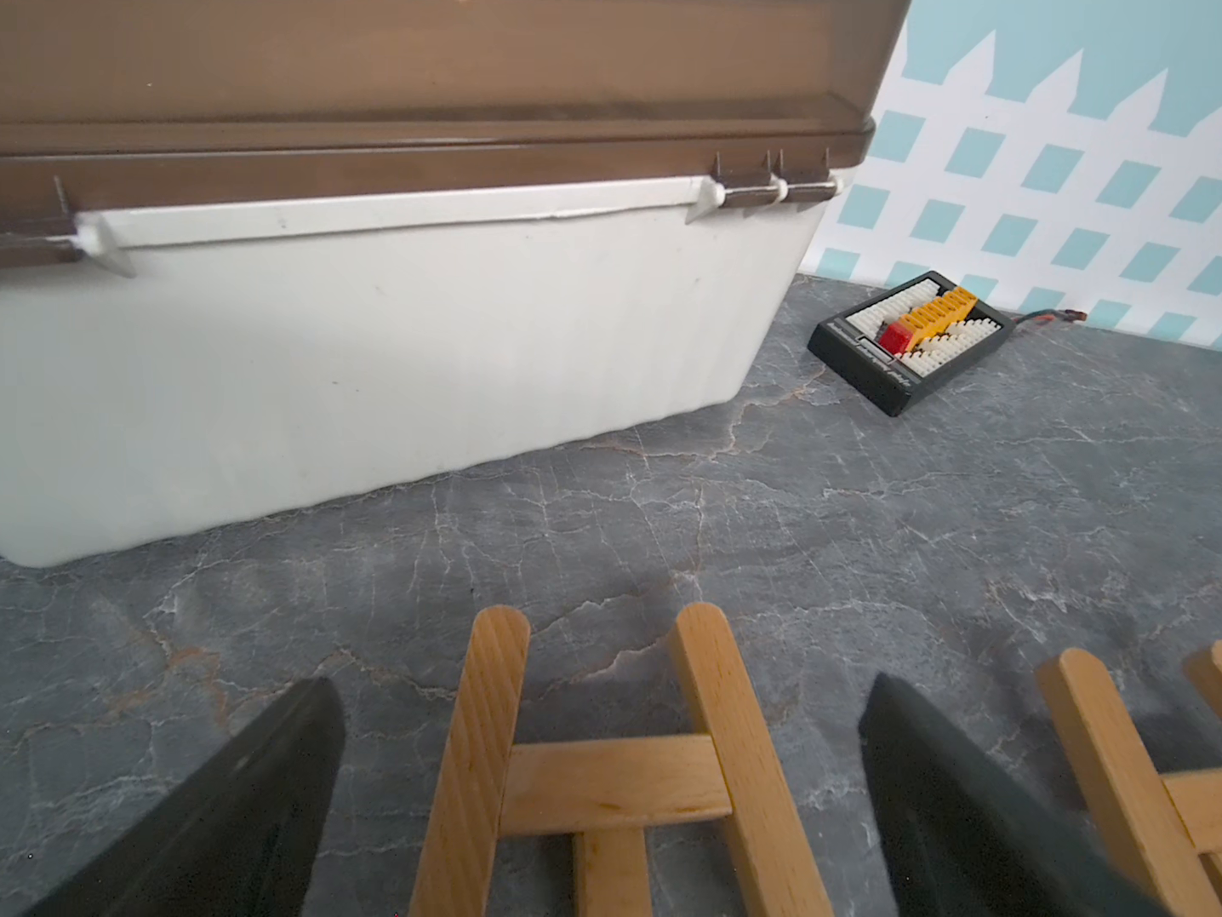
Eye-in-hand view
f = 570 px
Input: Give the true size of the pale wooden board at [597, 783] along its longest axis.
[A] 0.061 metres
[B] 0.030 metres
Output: A
